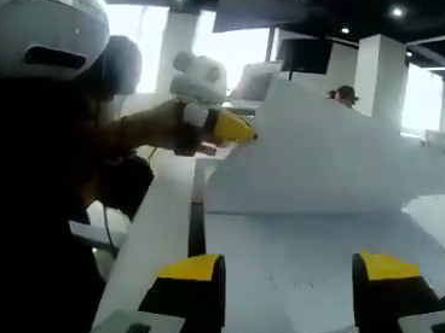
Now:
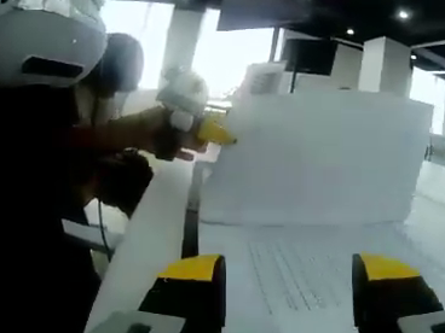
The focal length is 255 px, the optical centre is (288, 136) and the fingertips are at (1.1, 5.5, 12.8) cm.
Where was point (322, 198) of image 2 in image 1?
[324, 187]
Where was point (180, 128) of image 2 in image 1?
[194, 124]
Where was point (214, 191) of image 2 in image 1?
[219, 186]
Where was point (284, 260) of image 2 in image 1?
[289, 244]
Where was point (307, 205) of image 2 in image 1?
[311, 196]
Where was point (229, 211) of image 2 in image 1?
[235, 203]
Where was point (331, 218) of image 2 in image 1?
[335, 207]
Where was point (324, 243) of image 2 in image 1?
[328, 228]
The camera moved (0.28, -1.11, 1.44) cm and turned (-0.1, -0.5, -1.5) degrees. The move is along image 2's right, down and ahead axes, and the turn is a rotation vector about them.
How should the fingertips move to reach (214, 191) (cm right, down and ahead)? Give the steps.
In image 1: (219, 186)
Lens distortion: too large to triangulate
Depth by eye: about 28.9 cm
Right of the camera: about -8.8 cm
Down from the camera: about 6.5 cm
Offset = (right, down, depth) - fingertips = (-8.8, 6.5, 28.9) - (1.1, 5.5, 12.8) = (-9.9, 1.0, 16.1) cm
Between the fingers? no
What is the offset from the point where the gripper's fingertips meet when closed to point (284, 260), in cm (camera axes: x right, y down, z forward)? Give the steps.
In image 1: (289, 244)
Lens distortion: too large to triangulate
Depth by eye: about 22.7 cm
Right of the camera: about -0.4 cm
Down from the camera: about 12.0 cm
Offset = (right, down, depth) - fingertips = (-0.4, 12.0, 22.7) - (1.1, 5.5, 12.8) = (-1.5, 6.5, 9.9) cm
Between the fingers? no
